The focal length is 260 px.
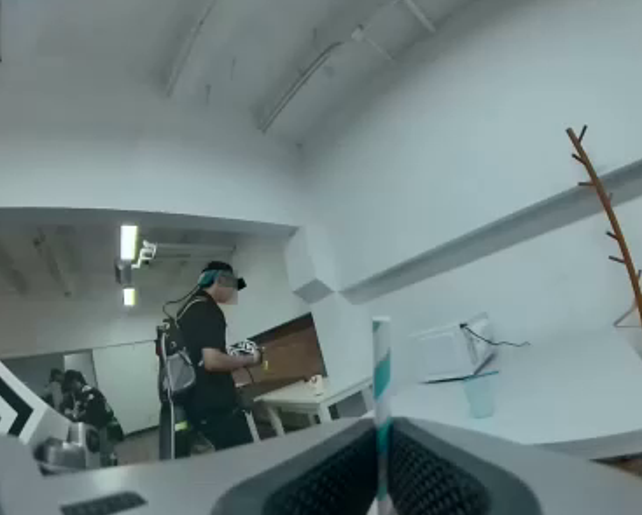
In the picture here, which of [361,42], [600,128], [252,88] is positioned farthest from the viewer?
[252,88]

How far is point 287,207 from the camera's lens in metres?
2.460

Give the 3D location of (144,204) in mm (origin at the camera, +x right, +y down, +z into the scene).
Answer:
(-1209, -375, 1714)

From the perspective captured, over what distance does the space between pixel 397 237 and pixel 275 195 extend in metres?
1.201

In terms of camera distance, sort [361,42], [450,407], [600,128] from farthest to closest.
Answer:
1. [361,42]
2. [600,128]
3. [450,407]

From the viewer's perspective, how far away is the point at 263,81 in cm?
228.8

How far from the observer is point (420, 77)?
1711 millimetres

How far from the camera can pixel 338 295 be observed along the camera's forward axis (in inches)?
90.50

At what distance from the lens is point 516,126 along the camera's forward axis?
3.908ft

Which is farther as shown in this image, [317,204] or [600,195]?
[317,204]

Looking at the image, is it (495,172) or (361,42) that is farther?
(361,42)

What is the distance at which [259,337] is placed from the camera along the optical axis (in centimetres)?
365.3

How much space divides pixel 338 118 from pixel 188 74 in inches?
53.44

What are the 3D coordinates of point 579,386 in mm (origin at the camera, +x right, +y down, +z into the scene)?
(704, 350, 455)

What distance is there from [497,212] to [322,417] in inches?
64.37

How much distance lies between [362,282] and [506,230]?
3.859 ft

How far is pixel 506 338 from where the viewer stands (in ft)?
4.226

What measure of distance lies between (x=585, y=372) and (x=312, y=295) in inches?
83.88

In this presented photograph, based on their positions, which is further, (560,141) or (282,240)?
(282,240)

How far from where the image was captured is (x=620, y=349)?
0.509 meters

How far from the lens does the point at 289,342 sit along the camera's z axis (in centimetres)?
326.3

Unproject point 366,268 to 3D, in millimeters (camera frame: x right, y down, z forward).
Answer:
(354, 87, 2048)

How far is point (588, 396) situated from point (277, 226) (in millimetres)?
2336
